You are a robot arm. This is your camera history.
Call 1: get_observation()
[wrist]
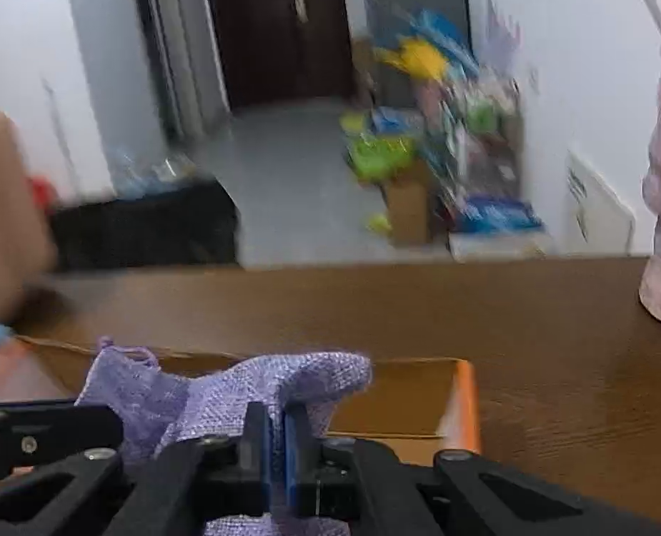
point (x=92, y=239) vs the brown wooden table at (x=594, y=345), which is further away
Point (x=92, y=239).
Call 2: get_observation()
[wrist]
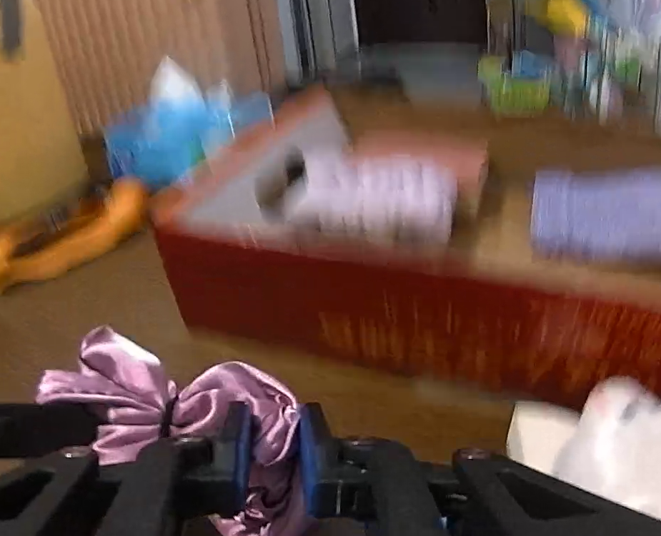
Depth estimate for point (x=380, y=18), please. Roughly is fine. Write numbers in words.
Four hundred thirty-one centimetres.
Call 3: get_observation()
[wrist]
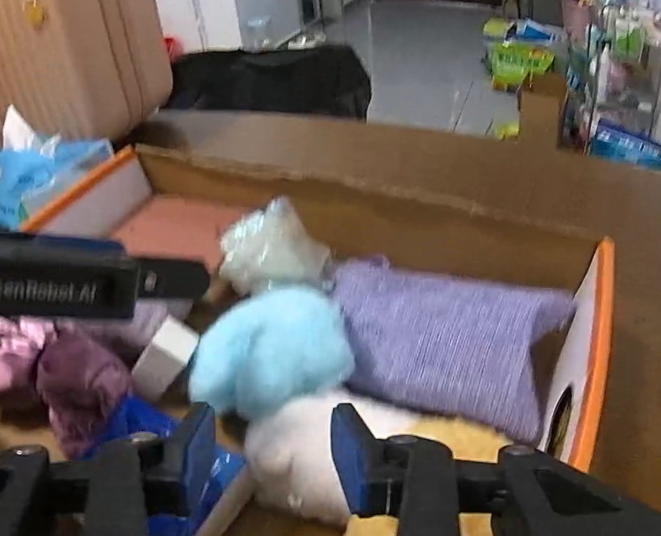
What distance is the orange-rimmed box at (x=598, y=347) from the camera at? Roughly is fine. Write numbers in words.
Twenty centimetres.
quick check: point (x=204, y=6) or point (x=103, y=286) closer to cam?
Point (x=103, y=286).
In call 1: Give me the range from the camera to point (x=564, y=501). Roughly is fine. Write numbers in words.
Seven centimetres.
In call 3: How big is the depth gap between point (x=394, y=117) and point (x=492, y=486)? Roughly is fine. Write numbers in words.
Two hundred twenty-one centimetres.
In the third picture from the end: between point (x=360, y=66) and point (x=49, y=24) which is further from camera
Point (x=360, y=66).
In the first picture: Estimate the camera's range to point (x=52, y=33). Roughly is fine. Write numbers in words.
Two hundred twenty-three centimetres.
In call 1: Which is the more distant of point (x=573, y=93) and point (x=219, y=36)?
Point (x=219, y=36).
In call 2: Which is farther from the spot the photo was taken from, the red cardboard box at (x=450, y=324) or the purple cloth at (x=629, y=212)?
The purple cloth.
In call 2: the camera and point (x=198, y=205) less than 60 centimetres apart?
Yes.
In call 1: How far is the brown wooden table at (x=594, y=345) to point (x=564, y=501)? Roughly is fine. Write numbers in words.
Thirty-seven centimetres.
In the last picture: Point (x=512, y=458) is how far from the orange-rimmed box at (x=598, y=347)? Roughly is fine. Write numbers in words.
Thirteen centimetres.
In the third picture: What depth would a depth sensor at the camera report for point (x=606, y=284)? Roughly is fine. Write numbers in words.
Twenty-two centimetres.
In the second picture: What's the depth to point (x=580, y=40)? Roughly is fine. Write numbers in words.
Two hundred three centimetres.
